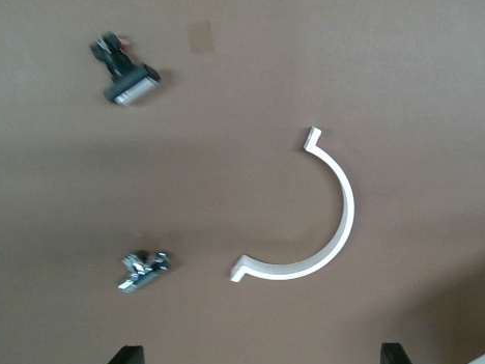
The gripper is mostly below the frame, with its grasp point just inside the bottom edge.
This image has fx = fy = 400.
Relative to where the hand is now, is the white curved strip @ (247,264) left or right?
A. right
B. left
B
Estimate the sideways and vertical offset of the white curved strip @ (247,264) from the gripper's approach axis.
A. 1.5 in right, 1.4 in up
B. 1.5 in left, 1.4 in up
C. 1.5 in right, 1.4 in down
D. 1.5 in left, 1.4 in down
D
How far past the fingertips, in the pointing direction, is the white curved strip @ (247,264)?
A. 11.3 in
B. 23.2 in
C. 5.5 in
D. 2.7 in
A
